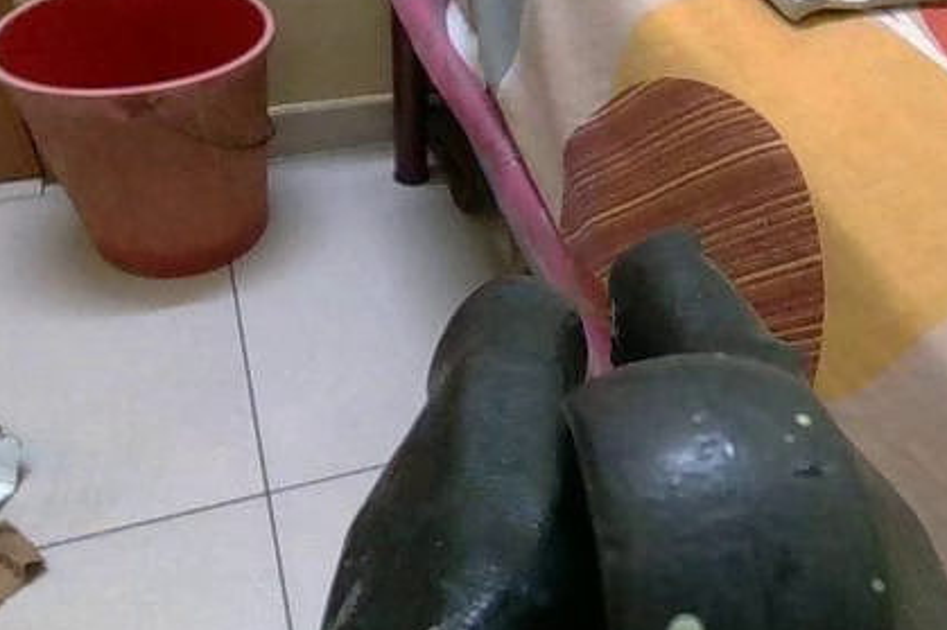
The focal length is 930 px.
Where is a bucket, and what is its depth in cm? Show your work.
Position in the image: (154, 120)
Edges: (30, 126), (272, 126)
Apparent size = 272 - 30 = 242 px
True size ~ 25.9 cm
Distance = focal length * true size / apparent size = 930 * 25.9 / 242 = 99.5 cm
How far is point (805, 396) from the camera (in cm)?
7.3
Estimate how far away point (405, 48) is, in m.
1.186
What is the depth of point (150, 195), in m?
1.042
